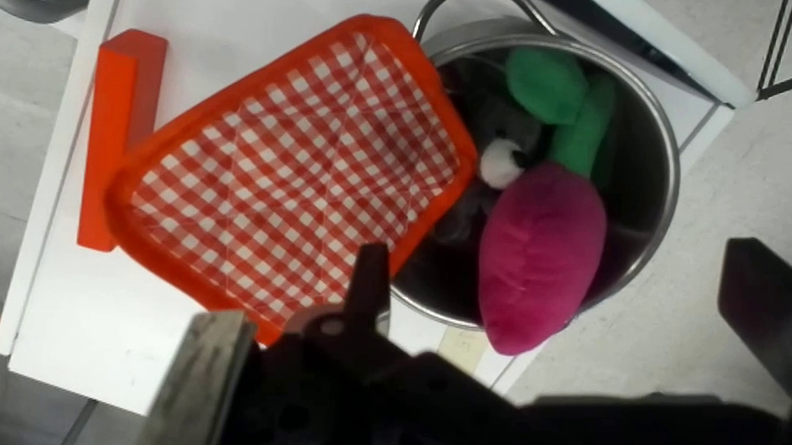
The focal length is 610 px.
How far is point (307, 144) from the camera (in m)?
0.193
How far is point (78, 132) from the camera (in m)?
0.267
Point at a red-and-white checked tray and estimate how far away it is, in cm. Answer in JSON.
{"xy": [307, 165], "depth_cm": 19.7}
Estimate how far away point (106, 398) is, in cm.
33.6
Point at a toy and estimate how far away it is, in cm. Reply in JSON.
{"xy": [541, 257], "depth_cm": 21.5}
